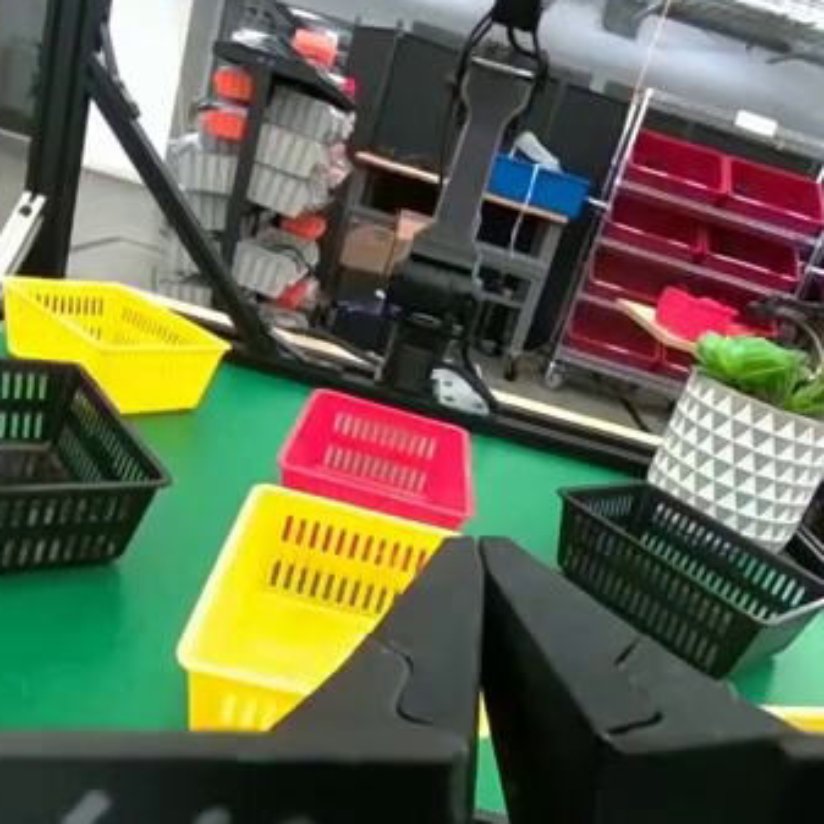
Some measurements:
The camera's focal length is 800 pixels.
Query: Which half of the photo, right or left, would you crop off to keep the black basket at <47, 517>?
a: right
b: left
Result: a
Query: If the black basket at <47, 517> were shoved to the right across the picture, would it head toward the edge or the middle?
a: the middle
b: the edge
Result: a
